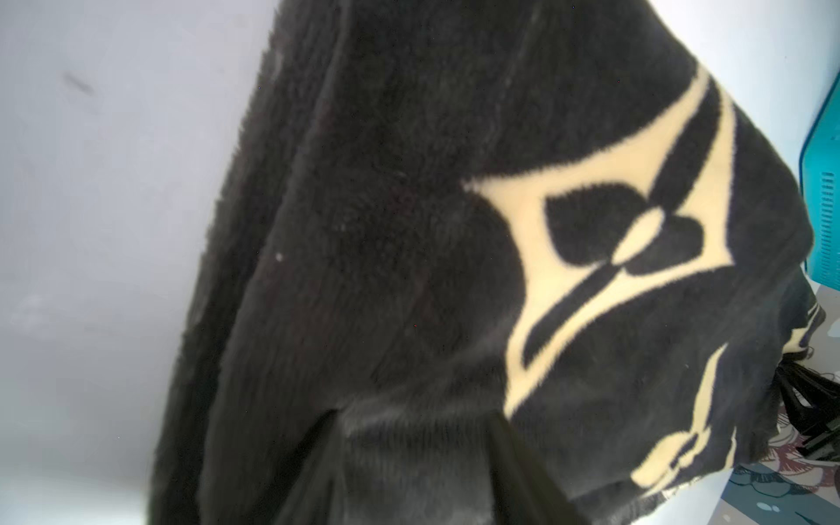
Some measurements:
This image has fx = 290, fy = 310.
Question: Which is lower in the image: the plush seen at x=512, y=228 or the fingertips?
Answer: The fingertips.

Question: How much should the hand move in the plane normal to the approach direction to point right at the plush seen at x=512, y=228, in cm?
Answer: Right 3.4 cm, up 4.9 cm.

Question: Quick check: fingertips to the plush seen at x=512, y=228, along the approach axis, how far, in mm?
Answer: Roughly 36 mm.

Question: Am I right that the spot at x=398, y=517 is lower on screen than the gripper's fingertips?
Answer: Yes.

